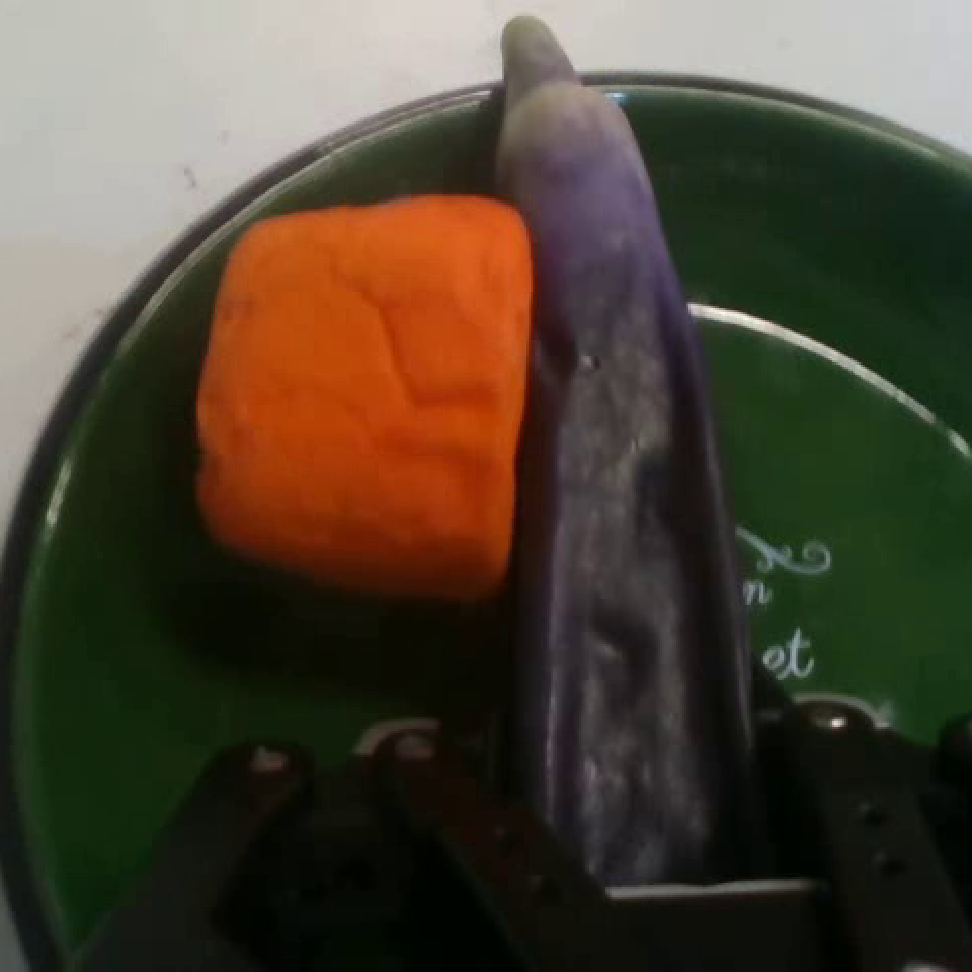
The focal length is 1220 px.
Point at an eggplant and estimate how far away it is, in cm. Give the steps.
Pixel: (632, 707)
Edges: (521, 453), (715, 448)
Size in pixels = √((715 − 521)² + (453 − 448)²) = 194 px
Physical size ≈ 2.6 cm
Distance = focal length × physical size ÷ size in pixels = 1220 × 2.6 ÷ 194 = 16.4 cm
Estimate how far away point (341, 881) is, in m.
0.128
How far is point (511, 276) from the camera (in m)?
0.165
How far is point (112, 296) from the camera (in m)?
0.236
